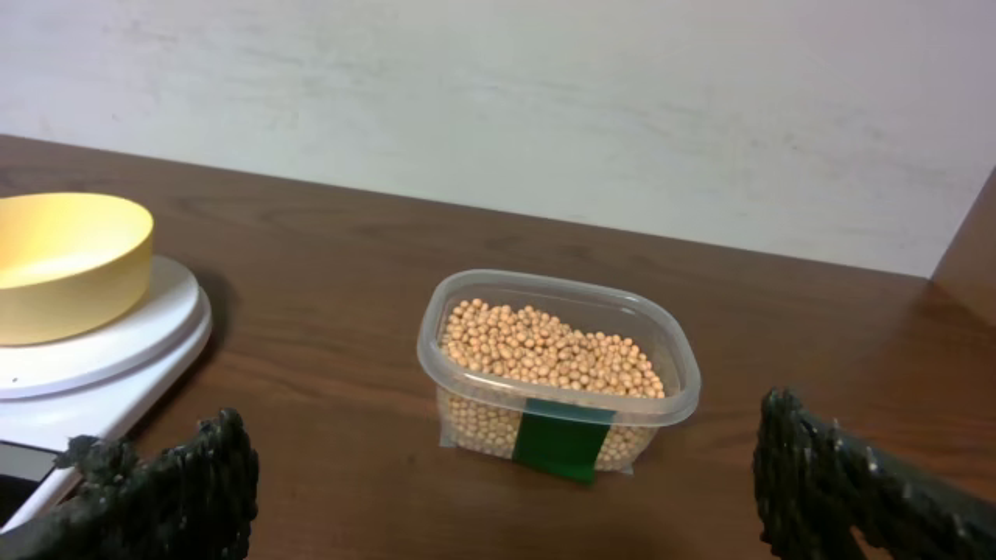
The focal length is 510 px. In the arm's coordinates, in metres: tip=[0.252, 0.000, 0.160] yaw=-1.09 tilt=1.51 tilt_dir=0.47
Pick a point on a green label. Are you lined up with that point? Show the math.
Green label: pixel (557, 444)
Where the gripper would land if lowered vertically: below the image
Gap right in the image ≈ 0.052 m
Gap up in the image ≈ 0.134 m
Image right, in the arm's axes = (cos(yaw), sin(yaw)) = (cos(-1.09), sin(-1.09)) = (0.462, -0.887)
Image up, in the arm's axes = (-sin(yaw), cos(yaw)) = (0.887, 0.462)
Move = gap right * image right + gap up * image up = 0.052 * (0.462, -0.887) + 0.134 * (0.887, 0.462) = (0.143, 0.016) m
New position = tip + move = (0.252, 0.000) + (0.143, 0.016) = (0.395, 0.016) m
Length of the move = sqrt(0.143^2 + 0.016^2) = 0.144 m
Lined up (within 0.02 m)? 0.144 >= 0.02, so no
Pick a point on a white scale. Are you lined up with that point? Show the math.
White scale: pixel (84, 381)
Where the gripper would land if lowered vertically: below the image
Gap right in the image ≈ -0.205 m
Gap up in the image ≈ 0.142 m
Image right, in the arm's axes = (cos(yaw), sin(yaw)) = (cos(-1.09), sin(-1.09)) = (0.462, -0.887)
Image up, in the arm's axes = (-sin(yaw), cos(yaw)) = (0.887, 0.462)
Move = gap right * image right + gap up * image up = -0.205 * (0.462, -0.887) + 0.142 * (0.887, 0.462) = (0.031, 0.247) m
New position = tip + move = (0.252, 0.000) + (0.031, 0.247) = (0.283, 0.247) m
Length of the move = sqrt(0.031^2 + 0.247^2) = 0.249 m
Lined up (within 0.02 m)? 0.249 >= 0.02, so no
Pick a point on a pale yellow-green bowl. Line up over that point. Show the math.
Pale yellow-green bowl: pixel (73, 234)
Where the gripper would land if lowered vertically: below the image
Gap right in the image ≈ -0.269 m
Gap up in the image ≈ 0.236 m
Image right, in the arm's axes = (cos(yaw), sin(yaw)) = (cos(-1.09), sin(-1.09)) = (0.462, -0.887)
Image up, in the arm's axes = (-sin(yaw), cos(yaw)) = (0.887, 0.462)
Move = gap right * image right + gap up * image up = -0.269 * (0.462, -0.887) + 0.236 * (0.887, 0.462) = (0.085, 0.348) m
New position = tip + move = (0.252, 0.000) + (0.085, 0.348) = (0.337, 0.348) m
Length of the move = sqrt(0.085^2 + 0.348^2) = 0.358 m
Lined up to begin with (within 0.02 m)? 0.358 >= 0.02, so no
